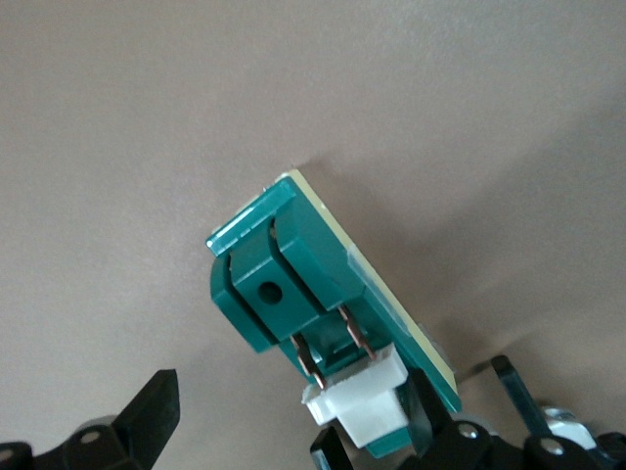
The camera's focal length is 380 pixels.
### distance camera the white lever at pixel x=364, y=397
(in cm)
13.7 cm.

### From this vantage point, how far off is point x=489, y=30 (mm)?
136 mm.

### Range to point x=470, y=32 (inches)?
5.4 in.

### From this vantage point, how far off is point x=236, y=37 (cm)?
15.1 cm.

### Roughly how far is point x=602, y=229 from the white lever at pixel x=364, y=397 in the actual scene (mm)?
114 mm.

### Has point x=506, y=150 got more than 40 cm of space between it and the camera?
Nope.

